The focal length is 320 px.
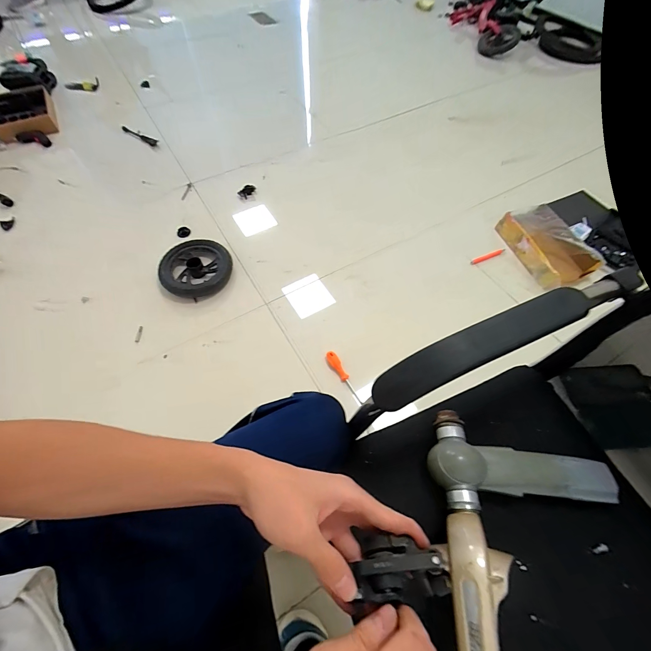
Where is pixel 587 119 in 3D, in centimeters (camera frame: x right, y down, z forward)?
(132.0, -103.9, 161.3)

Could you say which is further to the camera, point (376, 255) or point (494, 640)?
point (376, 255)

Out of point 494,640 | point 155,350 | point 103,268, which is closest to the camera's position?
point 494,640

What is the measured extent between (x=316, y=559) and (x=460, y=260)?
1.260 m

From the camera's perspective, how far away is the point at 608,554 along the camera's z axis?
0.428 m

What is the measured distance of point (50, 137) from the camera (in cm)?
152.6

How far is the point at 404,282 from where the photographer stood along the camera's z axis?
1.211 meters

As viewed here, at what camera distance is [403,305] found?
118.8 cm

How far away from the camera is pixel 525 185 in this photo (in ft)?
5.115

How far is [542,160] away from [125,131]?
2160 millimetres

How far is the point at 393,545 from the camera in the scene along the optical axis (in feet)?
0.881

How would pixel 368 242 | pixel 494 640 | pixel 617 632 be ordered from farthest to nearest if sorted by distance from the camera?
pixel 368 242, pixel 617 632, pixel 494 640

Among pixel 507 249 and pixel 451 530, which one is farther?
pixel 507 249

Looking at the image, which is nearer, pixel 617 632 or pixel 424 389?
pixel 424 389

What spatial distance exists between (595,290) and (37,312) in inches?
59.59

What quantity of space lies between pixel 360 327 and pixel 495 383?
0.653 meters

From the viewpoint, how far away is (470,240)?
4.491 ft

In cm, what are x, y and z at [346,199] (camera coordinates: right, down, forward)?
(12.8, -75.4, 191.0)

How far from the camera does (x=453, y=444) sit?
1.501ft

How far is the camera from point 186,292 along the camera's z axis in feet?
3.750

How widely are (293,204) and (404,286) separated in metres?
0.955

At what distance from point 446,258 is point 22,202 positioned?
70.70 inches

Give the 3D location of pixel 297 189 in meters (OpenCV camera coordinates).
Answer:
(-0.157, -0.760, 1.789)
